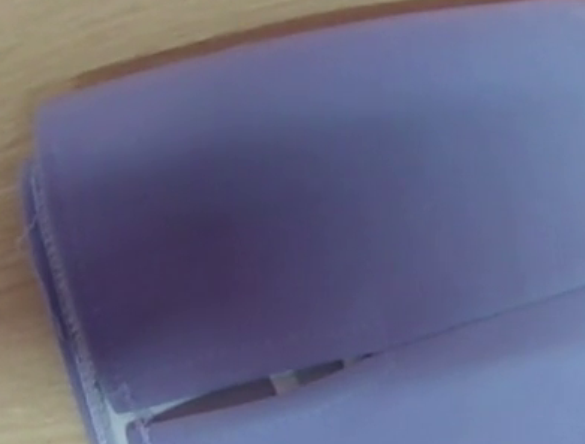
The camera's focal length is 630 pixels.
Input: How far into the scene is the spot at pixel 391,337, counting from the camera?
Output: The distance between the lens and the spot at pixel 391,337 is 0.190 m.
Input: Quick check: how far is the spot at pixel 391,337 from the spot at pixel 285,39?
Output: The spot at pixel 391,337 and the spot at pixel 285,39 sit about 0.102 m from each other.
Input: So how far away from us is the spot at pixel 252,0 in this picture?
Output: The spot at pixel 252,0 sits 0.205 m from the camera.
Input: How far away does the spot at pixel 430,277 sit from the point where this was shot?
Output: The spot at pixel 430,277 has a depth from the camera of 0.191 m.
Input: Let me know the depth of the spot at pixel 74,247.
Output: As far as I can tell, the spot at pixel 74,247 is 0.199 m from the camera.
